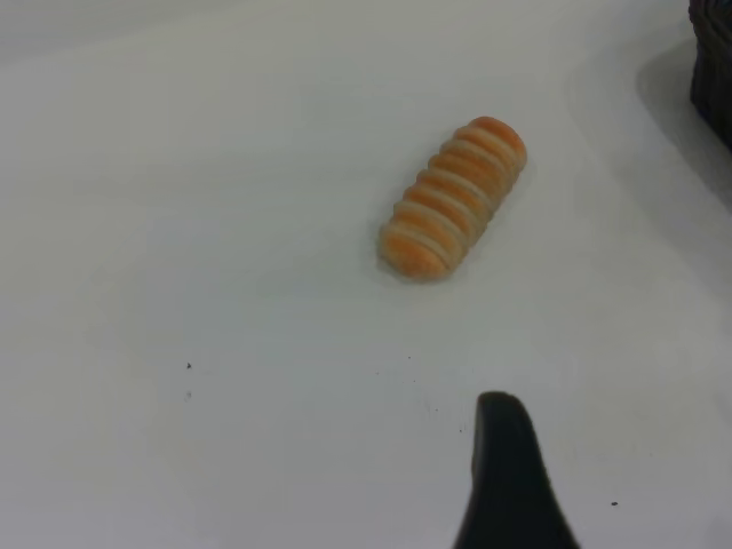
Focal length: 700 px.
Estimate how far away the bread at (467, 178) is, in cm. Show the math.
Physical size ≈ 14.3 cm
Endpoints: (399, 271), (508, 125)
Size in the image = sqrt((508 - 399)^2 + (271 - 125)^2) = 182 px
Depth = focal length * physical size / size in the image = 700 * 14.3 / 182 = 55.0 cm
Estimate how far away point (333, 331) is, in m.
0.507
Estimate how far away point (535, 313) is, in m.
0.517
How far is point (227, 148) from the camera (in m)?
0.572
